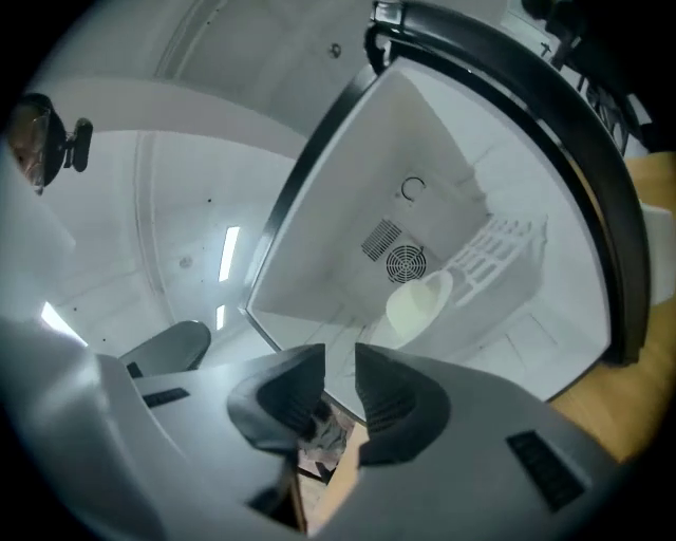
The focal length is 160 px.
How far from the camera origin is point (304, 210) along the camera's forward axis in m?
0.160

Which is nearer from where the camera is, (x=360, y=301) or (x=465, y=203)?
(x=465, y=203)

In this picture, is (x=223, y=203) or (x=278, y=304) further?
(x=223, y=203)

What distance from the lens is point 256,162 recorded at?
2106mm

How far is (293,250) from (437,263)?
0.886 feet

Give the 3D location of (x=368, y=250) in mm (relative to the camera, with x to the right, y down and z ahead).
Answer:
(65, -37, 339)

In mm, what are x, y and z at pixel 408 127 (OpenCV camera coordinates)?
(86, -174, 149)

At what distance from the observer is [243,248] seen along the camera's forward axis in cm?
339.8

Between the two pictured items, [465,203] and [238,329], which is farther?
[238,329]

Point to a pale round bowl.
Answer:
(419,301)

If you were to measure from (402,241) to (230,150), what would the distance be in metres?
2.597

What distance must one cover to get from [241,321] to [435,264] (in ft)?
18.248

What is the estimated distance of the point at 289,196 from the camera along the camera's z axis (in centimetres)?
14.8

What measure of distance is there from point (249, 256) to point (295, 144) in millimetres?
3469

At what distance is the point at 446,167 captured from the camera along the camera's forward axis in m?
0.186

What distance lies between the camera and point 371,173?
19.6 centimetres

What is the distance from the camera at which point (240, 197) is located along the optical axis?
2364 millimetres

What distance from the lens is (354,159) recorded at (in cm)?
14.8
